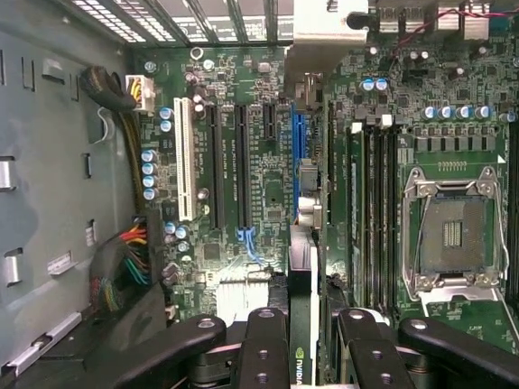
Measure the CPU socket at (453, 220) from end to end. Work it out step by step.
Physical size: about 8.6 cm
Opposite edges: (452, 180), (455, 294)
Apparent size = sqrt((455 - 452)^2 + (294 - 180)^2) = 114 px
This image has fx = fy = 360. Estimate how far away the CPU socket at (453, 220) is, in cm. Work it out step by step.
Distance from the camera = focal length * physical size / apparent size = 360 * 8.6 / 114 = 27.2 cm
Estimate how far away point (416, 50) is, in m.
0.26
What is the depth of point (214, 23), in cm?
21.5
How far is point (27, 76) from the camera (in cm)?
15.4
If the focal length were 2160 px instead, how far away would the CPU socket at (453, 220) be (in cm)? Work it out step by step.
Distance from the camera = focal length * physical size / apparent size = 2160 * 8.6 / 114 = 162.9 cm
